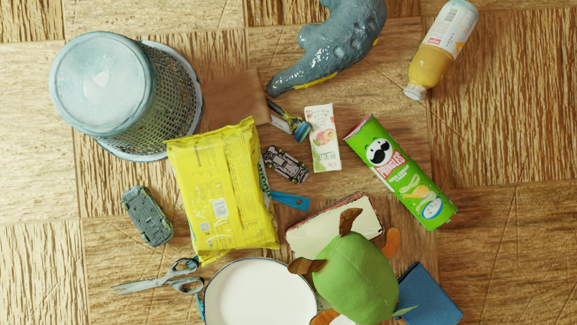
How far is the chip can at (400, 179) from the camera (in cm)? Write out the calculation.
Edges: (357, 124), (447, 222)
Physical span parallel to the image plane ≈ 24.3 cm
Span in the image = √((447 - 357)² + (222 - 124)²) = 133 px
Focal length ≈ 410 px
Depth = focal length × physical span / span in the image = 410 × 24.3 / 133 = 74.9 cm
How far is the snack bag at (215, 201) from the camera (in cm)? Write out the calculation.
Edges: (211, 130), (245, 248)
Physical span parallel to the image plane ≈ 21.1 cm
Span in the image = √((245 - 211)² + (248 - 130)²) = 123 px
Depth = focal length × physical span / span in the image = 410 × 21.1 / 123 = 70.3 cm
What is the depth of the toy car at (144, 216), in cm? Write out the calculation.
Edges: (129, 188), (165, 243)
Physical span parallel to the image plane ≈ 12.1 cm
Span in the image = √((165 - 129)² + (243 - 188)²) = 66 px
Depth = focal length × physical span / span in the image = 410 × 12.1 / 66 = 75.2 cm
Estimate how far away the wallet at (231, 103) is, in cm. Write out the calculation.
Edges: (205, 110), (265, 94)
Physical span parallel to the image plane ≈ 11.4 cm
Span in the image = √((265 - 205)² + (110 - 94)²) = 62 px
Depth = focal length × physical span / span in the image = 410 × 11.4 / 62 = 75.4 cm
